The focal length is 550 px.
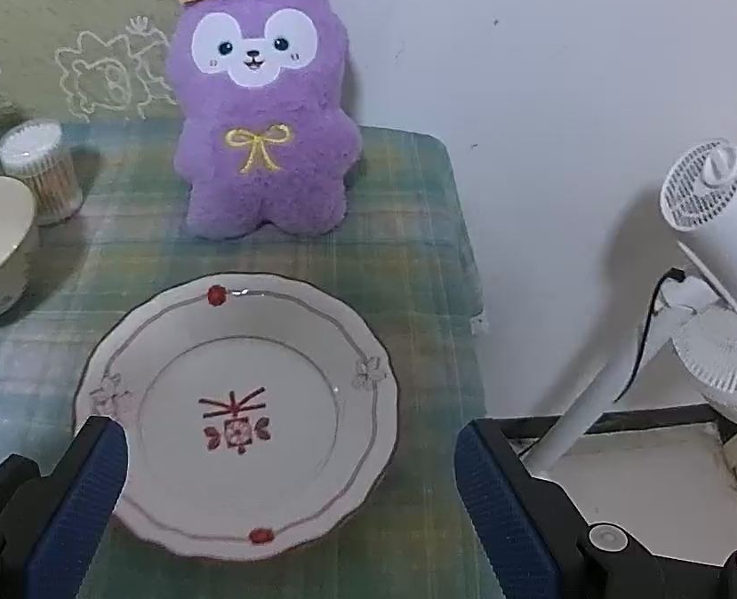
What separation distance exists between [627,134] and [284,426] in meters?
0.46

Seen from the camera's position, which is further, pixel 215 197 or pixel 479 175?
pixel 479 175

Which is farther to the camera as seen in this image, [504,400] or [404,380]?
[504,400]

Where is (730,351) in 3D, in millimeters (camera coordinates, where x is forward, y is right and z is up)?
(445, 353, -51)

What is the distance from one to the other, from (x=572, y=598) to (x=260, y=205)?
0.34 m

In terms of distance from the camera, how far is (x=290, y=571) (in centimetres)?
25.3

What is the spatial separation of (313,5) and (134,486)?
13.46 inches

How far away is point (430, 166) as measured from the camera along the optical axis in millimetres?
469

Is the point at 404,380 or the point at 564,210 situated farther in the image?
the point at 564,210

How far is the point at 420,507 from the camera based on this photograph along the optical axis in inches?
11.08

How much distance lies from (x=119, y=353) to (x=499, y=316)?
22.02 inches

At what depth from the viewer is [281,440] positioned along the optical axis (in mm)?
295

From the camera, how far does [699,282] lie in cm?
45.6

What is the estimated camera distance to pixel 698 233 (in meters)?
0.39

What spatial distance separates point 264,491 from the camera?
0.27 metres

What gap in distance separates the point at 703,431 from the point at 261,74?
1264 mm

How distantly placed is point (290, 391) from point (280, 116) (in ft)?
0.60

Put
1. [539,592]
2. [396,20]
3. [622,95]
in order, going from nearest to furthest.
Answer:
[539,592] < [396,20] < [622,95]

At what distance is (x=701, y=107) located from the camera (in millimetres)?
491

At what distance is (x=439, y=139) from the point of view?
51.8 centimetres

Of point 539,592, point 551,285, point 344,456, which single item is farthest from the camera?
point 551,285

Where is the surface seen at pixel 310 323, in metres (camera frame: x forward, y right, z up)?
(0.326, -0.034, -0.014)

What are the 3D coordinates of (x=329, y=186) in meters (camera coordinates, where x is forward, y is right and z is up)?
(0.386, -0.027, 0.081)
